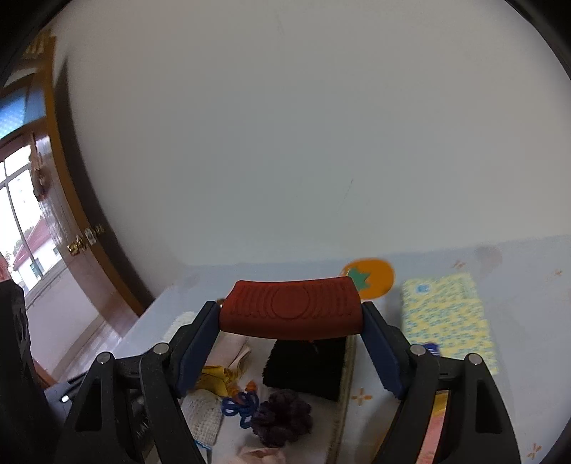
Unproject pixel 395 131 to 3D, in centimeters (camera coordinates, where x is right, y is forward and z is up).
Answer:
(13.3, 21.9, 14.2)

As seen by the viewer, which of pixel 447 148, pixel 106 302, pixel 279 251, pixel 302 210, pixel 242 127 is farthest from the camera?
pixel 106 302

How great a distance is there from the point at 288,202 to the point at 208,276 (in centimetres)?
24.8

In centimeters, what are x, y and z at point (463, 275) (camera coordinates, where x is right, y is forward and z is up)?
(19.3, 18.3, -3.2)

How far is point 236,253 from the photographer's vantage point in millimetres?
433

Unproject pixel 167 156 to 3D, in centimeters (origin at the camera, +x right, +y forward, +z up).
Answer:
(-22.7, 34.6, 17.0)

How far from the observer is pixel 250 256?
1.393ft

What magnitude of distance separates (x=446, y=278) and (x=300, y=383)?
0.183 metres

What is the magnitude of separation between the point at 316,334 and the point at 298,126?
25.3 cm

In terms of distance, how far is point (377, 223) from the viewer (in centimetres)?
30.2

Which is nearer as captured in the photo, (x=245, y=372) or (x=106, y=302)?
(x=245, y=372)

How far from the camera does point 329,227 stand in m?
0.333

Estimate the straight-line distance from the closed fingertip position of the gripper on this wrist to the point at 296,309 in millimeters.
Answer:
20

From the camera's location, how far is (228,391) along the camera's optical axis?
0.200 m

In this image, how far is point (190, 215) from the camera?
1.356ft

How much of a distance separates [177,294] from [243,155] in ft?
1.039

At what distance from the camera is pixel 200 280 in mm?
447

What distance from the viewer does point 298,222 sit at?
0.346m

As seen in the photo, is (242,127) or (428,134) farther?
(242,127)

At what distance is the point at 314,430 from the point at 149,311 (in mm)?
413

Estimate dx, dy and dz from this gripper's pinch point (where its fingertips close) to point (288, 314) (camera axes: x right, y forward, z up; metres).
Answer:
(-0.001, -0.022, 0.002)

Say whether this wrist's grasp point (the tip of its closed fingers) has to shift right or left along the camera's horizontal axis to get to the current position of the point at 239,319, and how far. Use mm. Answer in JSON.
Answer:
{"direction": "left", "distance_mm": 26}

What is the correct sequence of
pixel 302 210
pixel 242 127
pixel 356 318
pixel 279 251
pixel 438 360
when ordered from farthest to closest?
pixel 279 251
pixel 302 210
pixel 242 127
pixel 356 318
pixel 438 360

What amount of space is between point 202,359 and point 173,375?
0.082ft

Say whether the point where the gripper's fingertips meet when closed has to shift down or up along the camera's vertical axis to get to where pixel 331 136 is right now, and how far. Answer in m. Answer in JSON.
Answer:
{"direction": "up", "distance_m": 0.178}

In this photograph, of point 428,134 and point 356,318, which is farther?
point 428,134

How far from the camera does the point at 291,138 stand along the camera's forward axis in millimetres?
270
